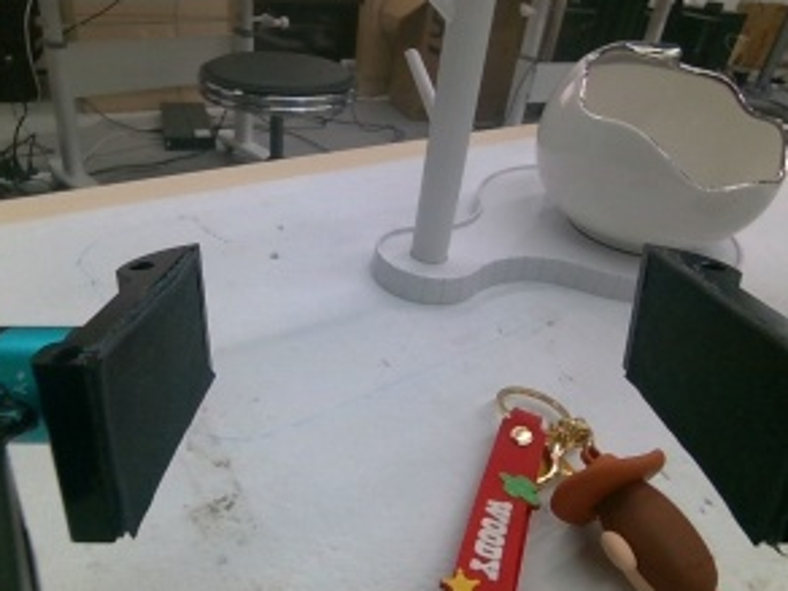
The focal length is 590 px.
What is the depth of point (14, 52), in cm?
210.0
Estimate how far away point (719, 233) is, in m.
0.315
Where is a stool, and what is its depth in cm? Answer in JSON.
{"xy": [268, 82], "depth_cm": 108.3}
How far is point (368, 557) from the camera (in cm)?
18.0
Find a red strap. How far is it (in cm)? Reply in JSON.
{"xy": [503, 497], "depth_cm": 19.1}
